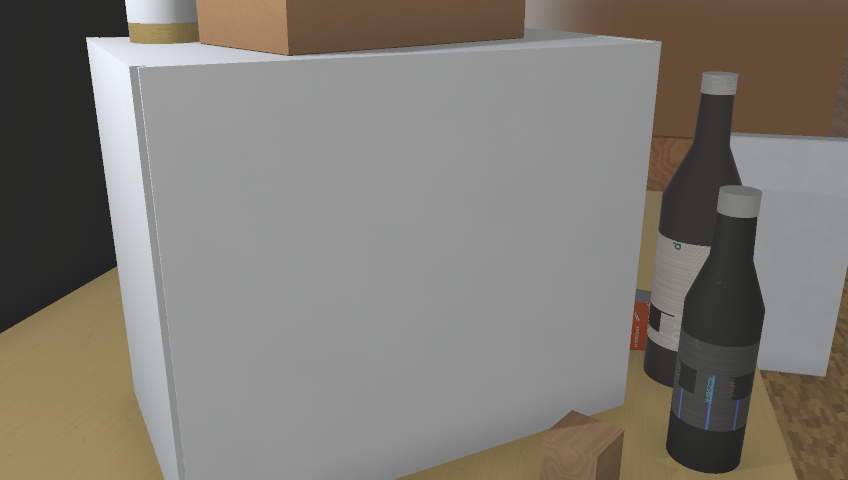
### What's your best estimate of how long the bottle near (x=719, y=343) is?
roughly 9.2 inches

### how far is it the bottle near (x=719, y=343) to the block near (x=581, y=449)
roughly 5.3 inches

